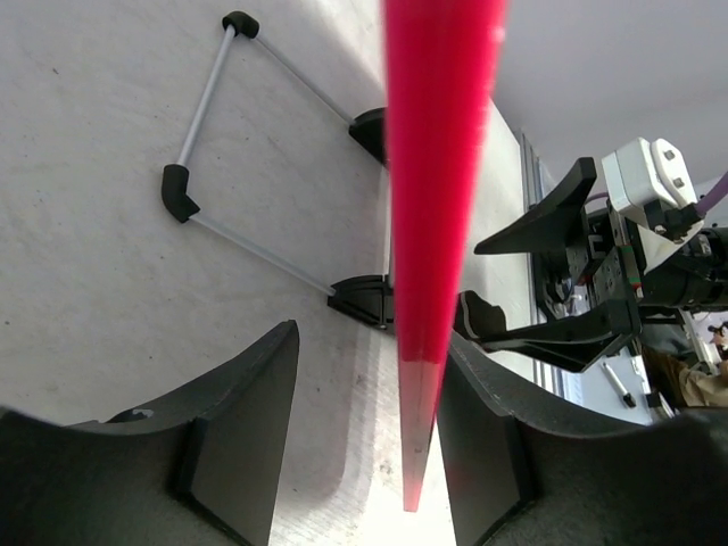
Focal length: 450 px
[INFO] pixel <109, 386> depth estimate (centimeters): 15.3
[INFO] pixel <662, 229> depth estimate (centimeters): 24.8
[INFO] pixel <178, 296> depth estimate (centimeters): 18.2
